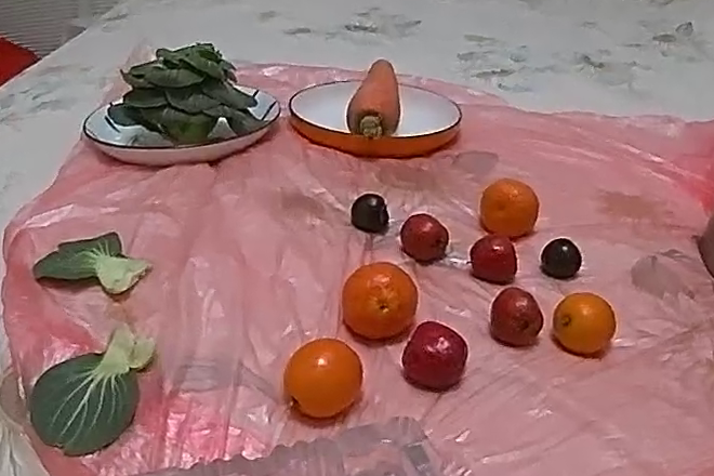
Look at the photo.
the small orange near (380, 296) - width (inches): 1.7
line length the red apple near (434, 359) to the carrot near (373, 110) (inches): 12.0
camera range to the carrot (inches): 22.5
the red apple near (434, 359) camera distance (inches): 13.7
